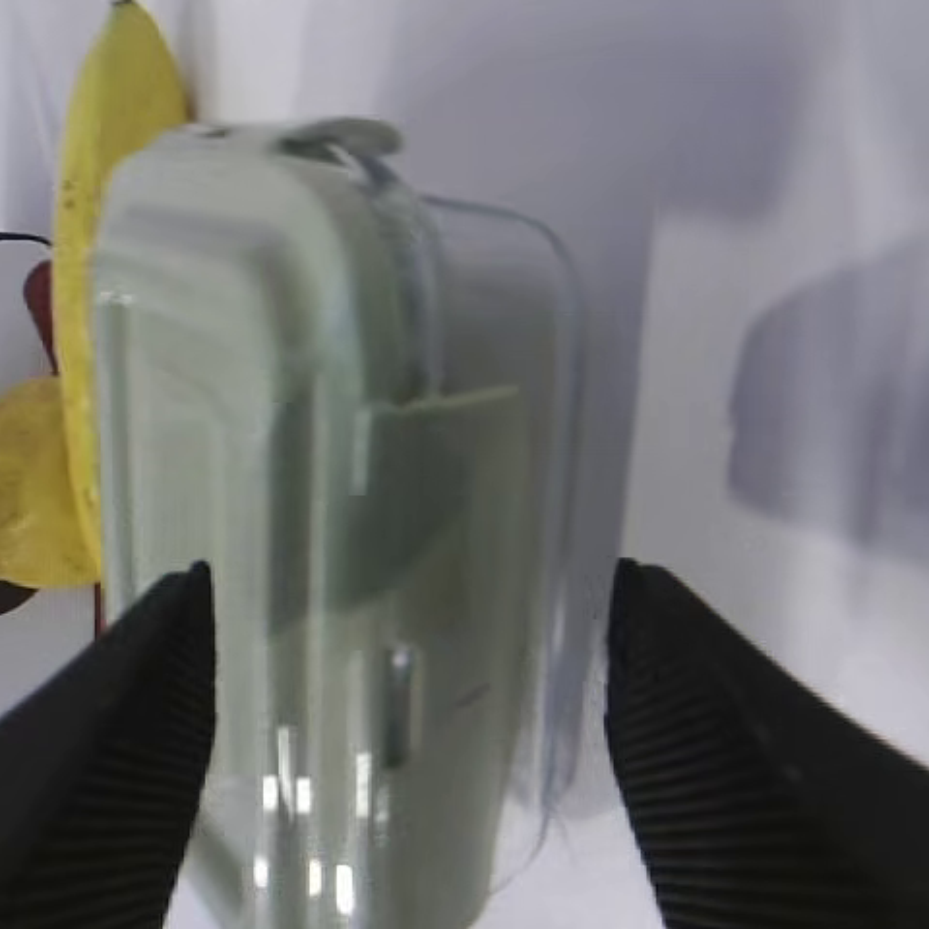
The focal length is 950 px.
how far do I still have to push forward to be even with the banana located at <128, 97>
173 mm.
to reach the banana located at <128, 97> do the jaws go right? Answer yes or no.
No.
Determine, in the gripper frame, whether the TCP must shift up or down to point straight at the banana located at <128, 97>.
Up.
